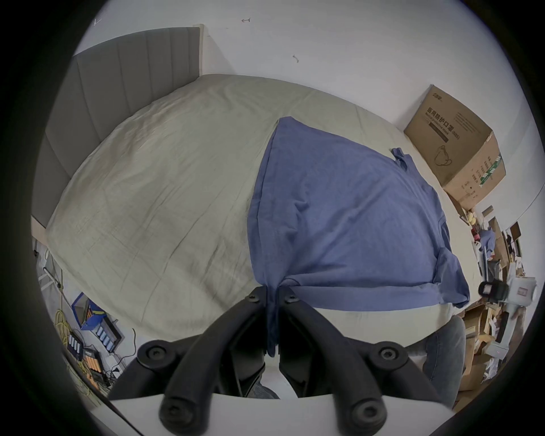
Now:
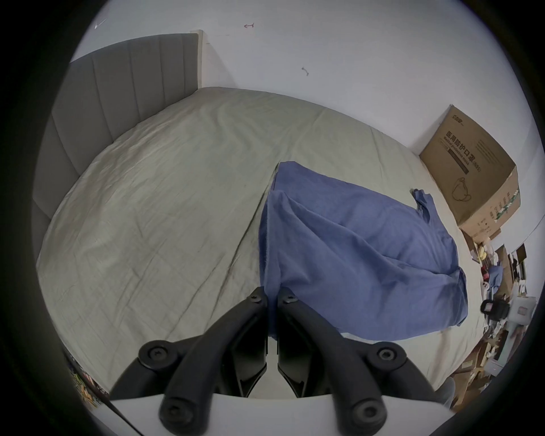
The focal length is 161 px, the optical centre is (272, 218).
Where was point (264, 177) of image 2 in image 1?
[268, 128]
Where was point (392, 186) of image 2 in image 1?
[371, 143]
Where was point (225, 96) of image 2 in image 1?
[227, 80]
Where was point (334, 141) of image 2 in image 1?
[321, 111]
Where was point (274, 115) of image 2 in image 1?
[271, 93]
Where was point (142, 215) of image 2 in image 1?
[175, 150]
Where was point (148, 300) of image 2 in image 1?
[181, 198]
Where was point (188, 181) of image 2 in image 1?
[211, 129]
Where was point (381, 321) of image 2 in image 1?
[370, 222]
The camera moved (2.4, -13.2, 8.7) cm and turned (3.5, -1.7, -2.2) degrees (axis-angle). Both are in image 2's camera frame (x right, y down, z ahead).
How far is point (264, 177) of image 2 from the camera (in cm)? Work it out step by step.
In image 1: (268, 128)
Lens distortion: too large to triangulate
Estimated depth ~ 30.3 cm
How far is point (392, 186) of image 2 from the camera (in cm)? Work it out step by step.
In image 1: (371, 143)
Lens distortion: too large to triangulate
Estimated depth ~ 39.3 cm
